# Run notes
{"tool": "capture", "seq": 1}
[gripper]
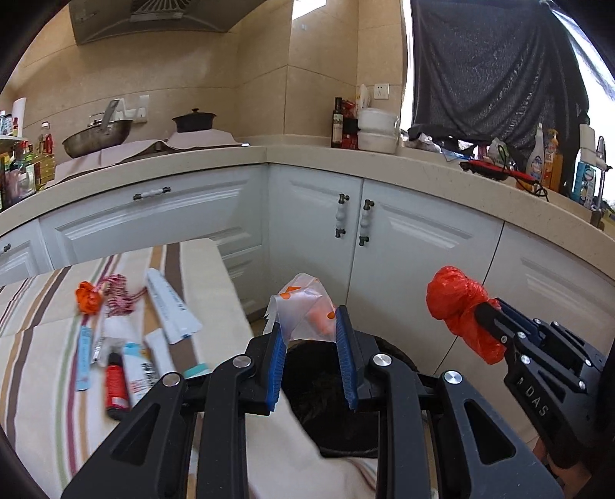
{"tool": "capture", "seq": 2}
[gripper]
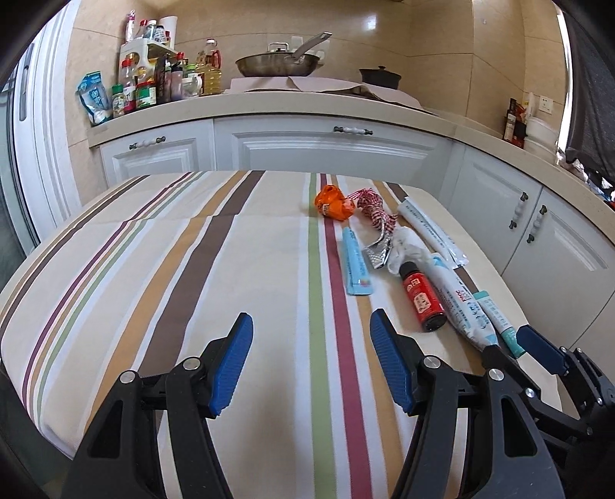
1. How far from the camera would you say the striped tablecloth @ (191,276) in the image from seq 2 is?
8.2 in
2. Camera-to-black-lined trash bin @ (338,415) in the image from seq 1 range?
16.1 in
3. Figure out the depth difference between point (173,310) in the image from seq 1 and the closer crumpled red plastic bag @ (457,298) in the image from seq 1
3.1 in
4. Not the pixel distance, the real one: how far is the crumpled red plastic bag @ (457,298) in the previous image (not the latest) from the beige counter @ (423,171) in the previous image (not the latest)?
12.8 in
